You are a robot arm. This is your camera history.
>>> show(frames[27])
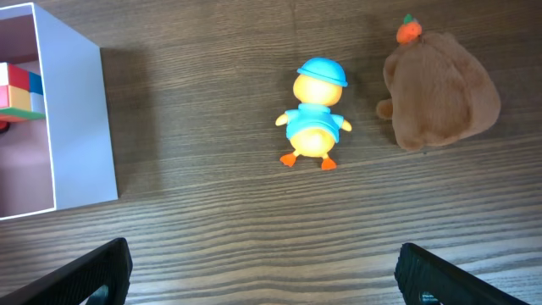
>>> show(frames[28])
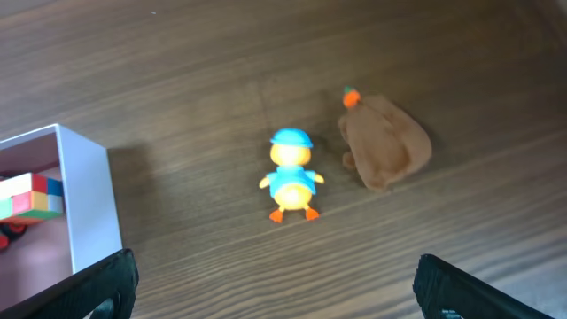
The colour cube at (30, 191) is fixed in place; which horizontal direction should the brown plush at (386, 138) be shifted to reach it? Left.
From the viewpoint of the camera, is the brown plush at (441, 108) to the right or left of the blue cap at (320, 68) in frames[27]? Right.
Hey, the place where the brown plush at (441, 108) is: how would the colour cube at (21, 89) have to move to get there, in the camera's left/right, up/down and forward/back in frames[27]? 42.1 cm to the right, then 3.0 cm down, then 5.8 cm back.
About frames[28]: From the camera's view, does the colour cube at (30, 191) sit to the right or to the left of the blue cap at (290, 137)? Left.
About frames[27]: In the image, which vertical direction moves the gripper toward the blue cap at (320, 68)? Up.
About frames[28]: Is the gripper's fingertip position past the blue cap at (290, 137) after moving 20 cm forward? No.
